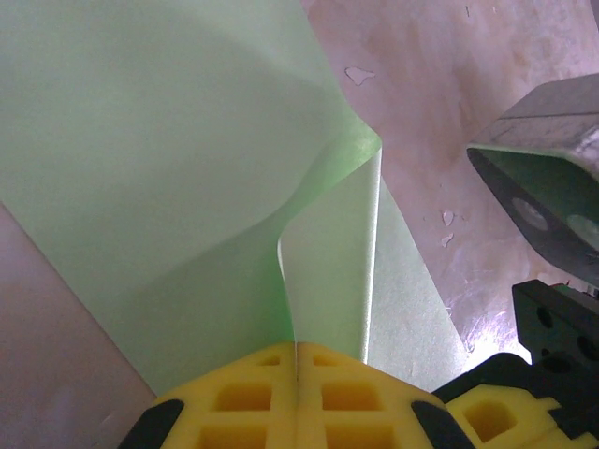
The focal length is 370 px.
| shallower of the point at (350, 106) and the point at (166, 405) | The point at (166, 405). |
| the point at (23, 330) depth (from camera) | 6.5cm. |
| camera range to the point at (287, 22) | 11.3cm. |
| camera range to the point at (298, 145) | 11.1cm. |
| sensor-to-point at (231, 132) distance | 9.7cm. |
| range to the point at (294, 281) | 10.3cm. |
